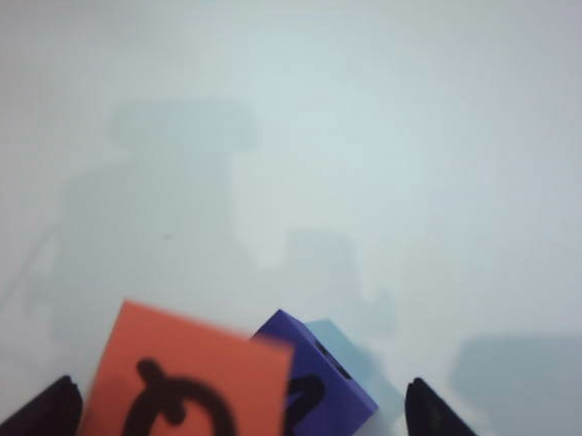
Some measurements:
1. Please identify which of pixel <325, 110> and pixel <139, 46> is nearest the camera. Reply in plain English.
Pixel <325, 110> is closest.
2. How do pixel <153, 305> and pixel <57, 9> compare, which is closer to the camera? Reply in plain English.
I'd say pixel <153, 305>.
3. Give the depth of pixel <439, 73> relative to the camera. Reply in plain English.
Approximately 24.7 centimetres.
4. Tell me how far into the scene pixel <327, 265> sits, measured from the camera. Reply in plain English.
It's 22.9 centimetres away.
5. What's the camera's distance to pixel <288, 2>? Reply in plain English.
About 28.2 centimetres from the camera.
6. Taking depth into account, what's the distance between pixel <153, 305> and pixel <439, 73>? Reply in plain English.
Around 19.5 centimetres, point to point.
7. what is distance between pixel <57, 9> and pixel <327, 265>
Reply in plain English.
About 26.6 centimetres.
